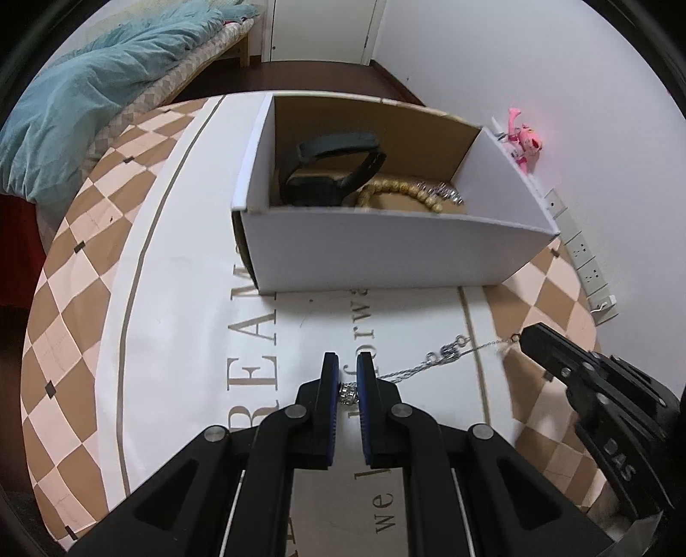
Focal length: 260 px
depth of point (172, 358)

Around 0.124 m

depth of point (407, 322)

Around 0.159 m

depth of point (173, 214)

Around 0.167 m

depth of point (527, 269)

Around 0.203 m

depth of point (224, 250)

Around 0.160 m

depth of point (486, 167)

Around 0.180 m

